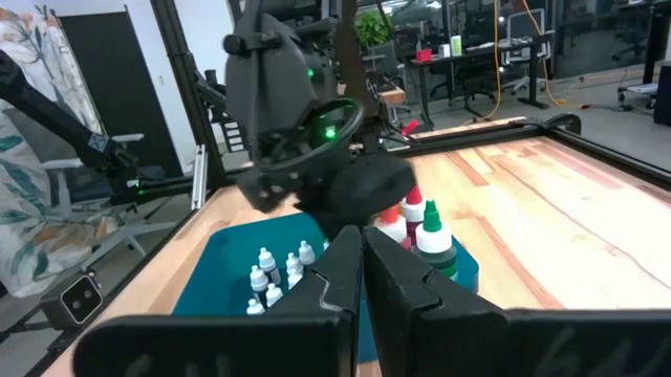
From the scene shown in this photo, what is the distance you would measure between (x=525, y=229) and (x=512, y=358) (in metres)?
0.437

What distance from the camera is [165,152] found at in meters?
2.652

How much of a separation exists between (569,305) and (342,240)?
0.300 meters

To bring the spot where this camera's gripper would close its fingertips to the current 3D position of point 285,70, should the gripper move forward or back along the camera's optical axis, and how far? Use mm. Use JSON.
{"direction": "forward", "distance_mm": 115}

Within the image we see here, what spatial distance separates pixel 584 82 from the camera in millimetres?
4588

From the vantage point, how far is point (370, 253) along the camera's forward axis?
0.089 meters

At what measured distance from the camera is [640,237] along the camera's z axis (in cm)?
36.3

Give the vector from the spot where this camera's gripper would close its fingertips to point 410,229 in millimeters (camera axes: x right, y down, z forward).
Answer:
(59, 18, 200)

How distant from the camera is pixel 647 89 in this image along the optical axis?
379.8 centimetres

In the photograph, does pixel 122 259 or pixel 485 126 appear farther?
pixel 122 259

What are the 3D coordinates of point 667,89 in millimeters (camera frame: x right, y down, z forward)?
(2898, -870, 2937)

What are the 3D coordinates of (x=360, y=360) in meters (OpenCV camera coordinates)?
(0.022, 0.142, 0.281)

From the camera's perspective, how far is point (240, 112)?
23.9 centimetres

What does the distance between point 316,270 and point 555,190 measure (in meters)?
0.532

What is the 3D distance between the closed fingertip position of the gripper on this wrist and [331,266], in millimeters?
34

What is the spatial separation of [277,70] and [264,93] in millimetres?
18

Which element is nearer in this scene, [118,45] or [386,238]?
[386,238]

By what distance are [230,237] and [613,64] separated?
5.847 metres

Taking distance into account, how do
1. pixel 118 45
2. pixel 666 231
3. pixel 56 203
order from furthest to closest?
pixel 118 45 > pixel 56 203 > pixel 666 231

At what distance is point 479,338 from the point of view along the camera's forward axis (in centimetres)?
4.1

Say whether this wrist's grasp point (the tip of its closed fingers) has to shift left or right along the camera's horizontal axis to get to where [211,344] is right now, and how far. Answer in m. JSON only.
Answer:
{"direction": "left", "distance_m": 0.023}

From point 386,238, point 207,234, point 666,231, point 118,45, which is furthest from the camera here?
point 118,45

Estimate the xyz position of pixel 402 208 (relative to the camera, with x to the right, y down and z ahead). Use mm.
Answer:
(62, 18, 312)

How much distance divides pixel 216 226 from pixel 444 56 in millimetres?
3831

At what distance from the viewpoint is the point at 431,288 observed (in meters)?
0.067

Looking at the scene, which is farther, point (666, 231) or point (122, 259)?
point (122, 259)

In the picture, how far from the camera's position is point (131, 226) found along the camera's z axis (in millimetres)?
2292
